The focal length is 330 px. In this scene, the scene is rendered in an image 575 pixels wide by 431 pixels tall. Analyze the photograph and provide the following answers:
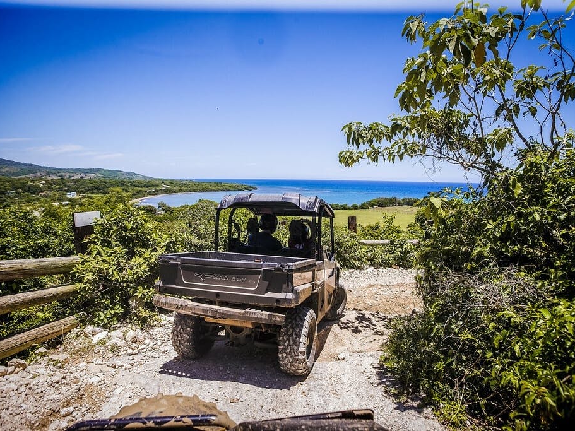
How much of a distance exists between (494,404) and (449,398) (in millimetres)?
429

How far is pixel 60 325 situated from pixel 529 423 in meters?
6.22

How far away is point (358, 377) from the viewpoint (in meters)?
4.52

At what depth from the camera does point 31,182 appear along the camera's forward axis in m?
27.8

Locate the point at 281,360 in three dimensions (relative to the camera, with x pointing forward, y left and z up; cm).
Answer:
(431, 8, -188)

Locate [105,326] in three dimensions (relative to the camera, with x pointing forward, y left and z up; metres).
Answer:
(5.83, 3.14, -1.92)

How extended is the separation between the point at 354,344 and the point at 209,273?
9.76 feet

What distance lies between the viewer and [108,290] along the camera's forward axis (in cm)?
620

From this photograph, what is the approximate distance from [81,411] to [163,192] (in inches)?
2123

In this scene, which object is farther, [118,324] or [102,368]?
[118,324]

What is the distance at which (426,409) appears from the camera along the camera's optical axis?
3.64 m

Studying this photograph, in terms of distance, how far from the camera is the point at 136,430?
230 cm

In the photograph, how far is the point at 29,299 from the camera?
16.5 feet

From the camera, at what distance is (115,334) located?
5620 millimetres

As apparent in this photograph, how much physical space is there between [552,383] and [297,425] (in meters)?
2.10

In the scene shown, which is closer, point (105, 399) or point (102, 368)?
point (105, 399)

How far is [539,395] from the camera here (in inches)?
96.9

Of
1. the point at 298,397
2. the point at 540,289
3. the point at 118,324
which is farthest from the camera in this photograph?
the point at 118,324

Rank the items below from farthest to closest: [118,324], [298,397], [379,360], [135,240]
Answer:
[135,240], [118,324], [379,360], [298,397]

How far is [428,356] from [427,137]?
3895mm

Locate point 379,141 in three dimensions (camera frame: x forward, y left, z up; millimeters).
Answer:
(6432, -1789, 1439)

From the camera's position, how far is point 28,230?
28.5 feet

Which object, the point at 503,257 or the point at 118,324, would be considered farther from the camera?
the point at 118,324
